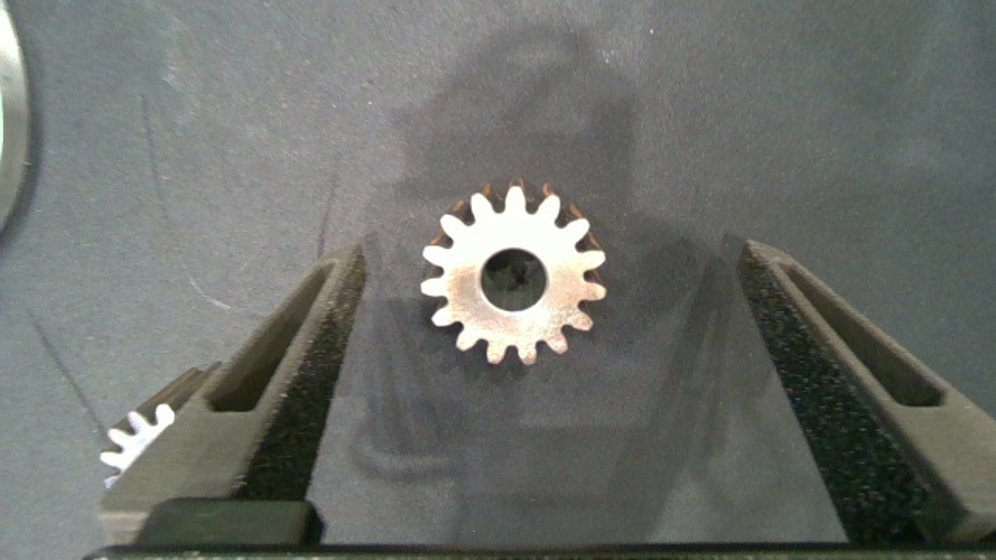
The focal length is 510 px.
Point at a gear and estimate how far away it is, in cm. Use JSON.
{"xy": [517, 234], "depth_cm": 11.1}
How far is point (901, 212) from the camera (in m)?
0.13
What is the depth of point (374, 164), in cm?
13.3
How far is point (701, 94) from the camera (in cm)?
12.6
